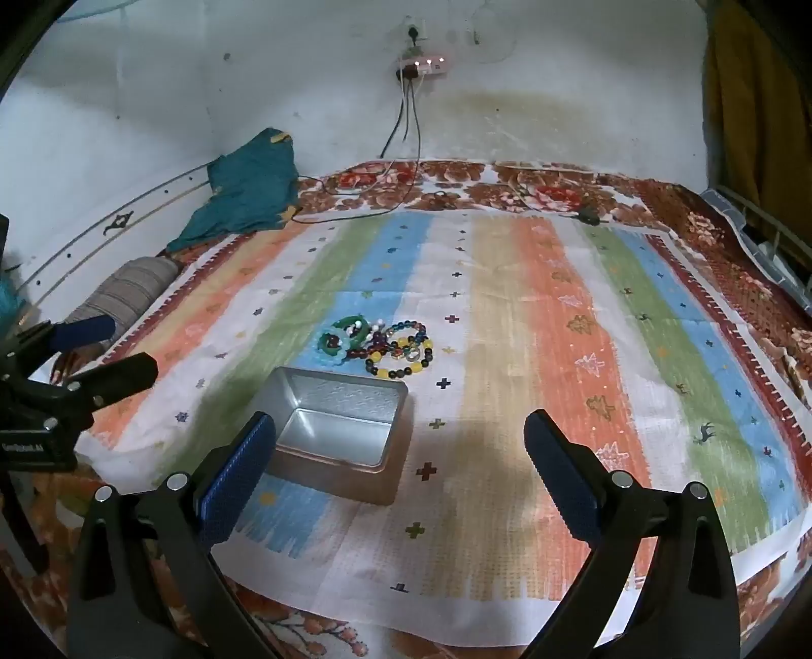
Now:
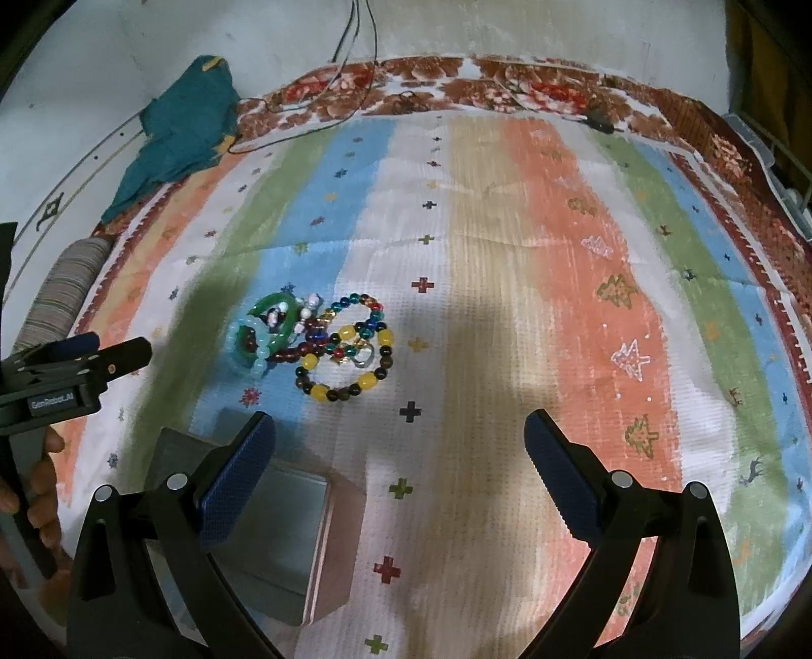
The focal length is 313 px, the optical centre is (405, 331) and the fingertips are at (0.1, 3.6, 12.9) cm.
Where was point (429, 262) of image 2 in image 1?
[456, 307]
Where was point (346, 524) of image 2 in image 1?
[400, 443]
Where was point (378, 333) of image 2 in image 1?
[423, 342]
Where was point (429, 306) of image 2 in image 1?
[456, 330]
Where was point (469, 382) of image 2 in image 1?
[481, 370]
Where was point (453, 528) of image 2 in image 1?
[473, 445]
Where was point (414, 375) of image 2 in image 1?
[446, 365]
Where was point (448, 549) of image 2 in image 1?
[470, 457]
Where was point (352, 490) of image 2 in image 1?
[404, 424]
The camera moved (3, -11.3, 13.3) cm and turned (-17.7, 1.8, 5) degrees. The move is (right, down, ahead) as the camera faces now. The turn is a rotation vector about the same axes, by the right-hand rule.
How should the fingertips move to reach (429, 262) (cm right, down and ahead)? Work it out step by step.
In image 1: (456, 307)
Lens distortion: small
Corrected for the turn = (456, 307) rotated by (17.7, -1.8, -5) degrees = (443, 200)
Parallax in y = 200 - 262 = -62 px
Pixels from centre = 200 - 331 = -131 px
Depth = (focal length * move down - pixels from centre * move ahead) / parallax = (313 * (-11.3) - (-131) * 13.3) / (-62) = (-3536.9 - (-1742.3)) / (-62) = -1794.6 / (-62) = 28.9 cm
Right of the camera = (x - centre x) * depth / focal length = (429 - 405) * 28.9 / 313 = 2.2 cm
Down from the camera = (y - centre y) * depth / focal length = (262 - 331) * 28.9 / 313 = -6.4 cm
From the fingertips = (right, down, depth) - fingertips = (2.2, -6.4, 28.9) - (0.1, 3.6, 12.9) = (2.1, -10.0, 16.0) cm
Between the fingers? no
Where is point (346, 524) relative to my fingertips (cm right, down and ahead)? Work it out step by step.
In image 1: (400, 443)
Lens distortion: too large to triangulate
Depth by eye ~ 15.4 cm
Right of the camera ~ -3.4 cm
Down from the camera ~ 11.2 cm
From the fingertips = (right, down, depth) - fingertips = (-3.4, 11.2, 15.4) - (0.1, 3.6, 12.9) = (-3.5, 7.6, 2.5) cm
Between the fingers? no
